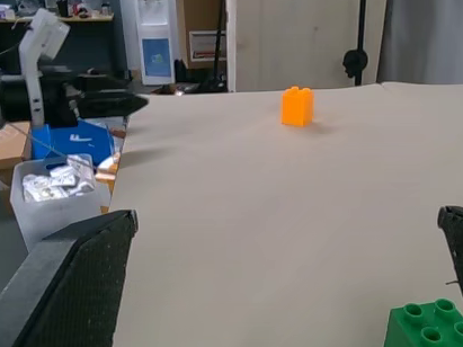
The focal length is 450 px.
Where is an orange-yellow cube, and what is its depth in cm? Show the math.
Position in the image: (296, 109)
Endpoints: (297, 87), (297, 125)
Size in pixels = 125 − 87 = 38 px
Actual size ≈ 4.7 cm
Distance = focal length × actual size ÷ size in pixels = 450 × 4.7 ÷ 38 = 55.7 cm
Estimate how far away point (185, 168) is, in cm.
43.6
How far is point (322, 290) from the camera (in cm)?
27.5
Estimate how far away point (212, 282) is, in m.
0.280
